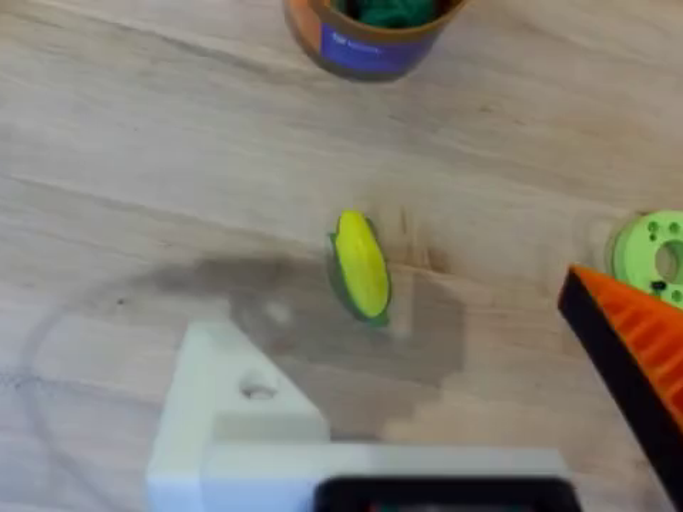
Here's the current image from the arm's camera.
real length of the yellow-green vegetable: 0.091 m
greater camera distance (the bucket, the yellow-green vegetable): the yellow-green vegetable
